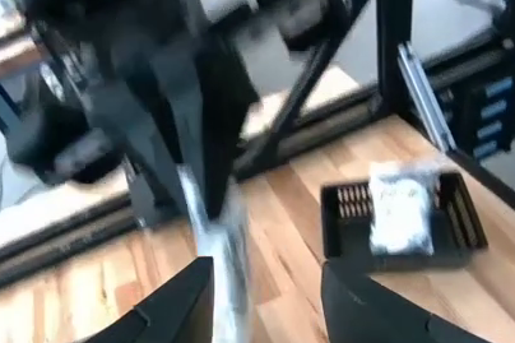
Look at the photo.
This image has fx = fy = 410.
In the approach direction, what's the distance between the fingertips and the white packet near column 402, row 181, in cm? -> 34.0 cm
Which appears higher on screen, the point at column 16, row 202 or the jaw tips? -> the point at column 16, row 202
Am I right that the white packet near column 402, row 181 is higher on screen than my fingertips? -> yes
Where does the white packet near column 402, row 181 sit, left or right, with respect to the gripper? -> right
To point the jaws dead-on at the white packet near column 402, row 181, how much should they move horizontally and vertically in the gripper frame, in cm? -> right 17.6 cm, down 6.7 cm
